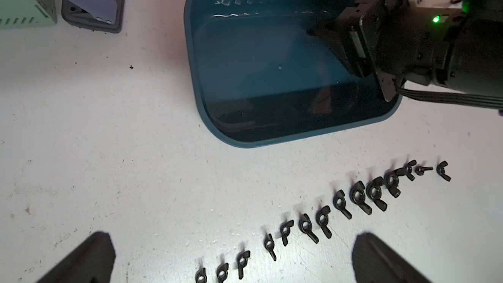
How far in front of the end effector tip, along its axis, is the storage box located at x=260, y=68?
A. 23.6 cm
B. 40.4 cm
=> A. 23.6 cm
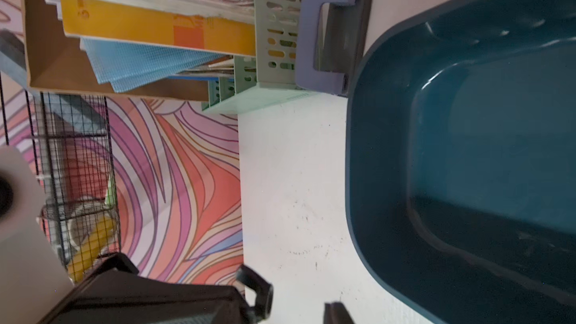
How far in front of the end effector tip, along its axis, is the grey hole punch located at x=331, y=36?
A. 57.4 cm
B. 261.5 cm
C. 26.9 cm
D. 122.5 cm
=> C. 26.9 cm
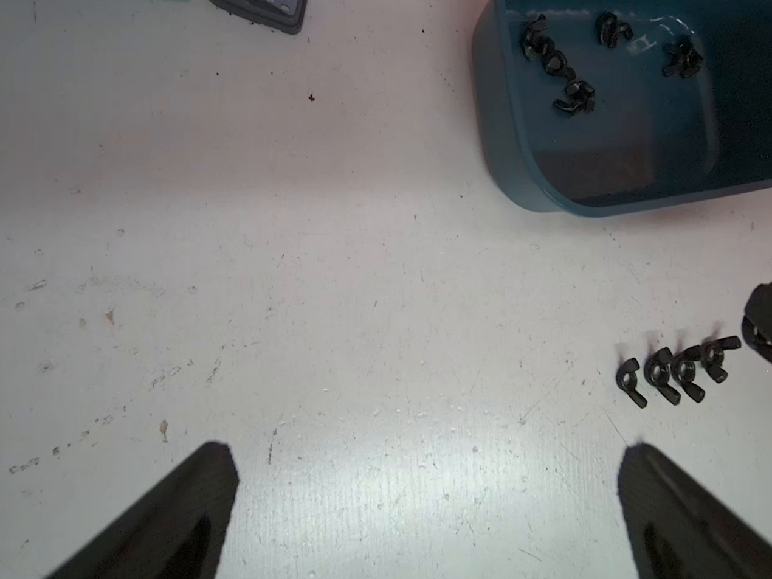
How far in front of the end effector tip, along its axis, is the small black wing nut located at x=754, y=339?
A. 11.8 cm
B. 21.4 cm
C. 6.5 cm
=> A. 11.8 cm
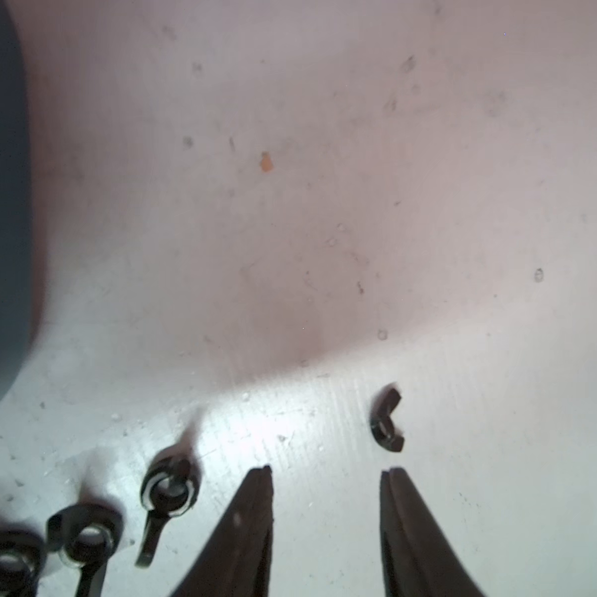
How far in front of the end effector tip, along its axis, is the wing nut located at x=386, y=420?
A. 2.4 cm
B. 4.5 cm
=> B. 4.5 cm
